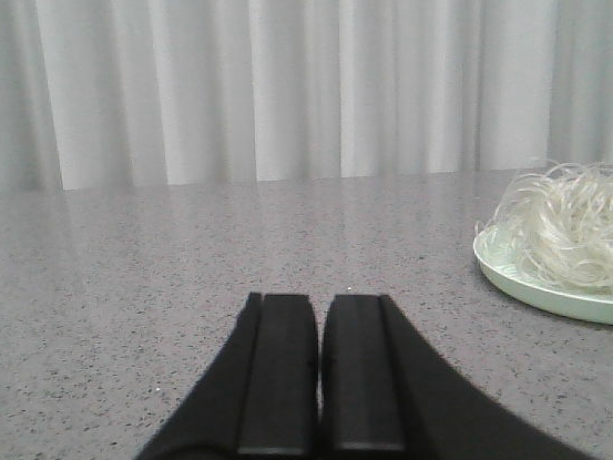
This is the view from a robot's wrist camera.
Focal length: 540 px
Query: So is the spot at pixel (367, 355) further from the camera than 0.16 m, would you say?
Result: no
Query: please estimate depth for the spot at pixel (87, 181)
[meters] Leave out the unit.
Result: 0.812
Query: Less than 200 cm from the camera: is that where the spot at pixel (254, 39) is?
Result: yes
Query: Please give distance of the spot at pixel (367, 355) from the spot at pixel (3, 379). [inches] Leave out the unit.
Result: 12.2
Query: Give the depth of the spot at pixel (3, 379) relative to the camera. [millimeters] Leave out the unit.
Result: 332
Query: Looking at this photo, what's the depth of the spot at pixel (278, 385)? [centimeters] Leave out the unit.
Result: 8.7
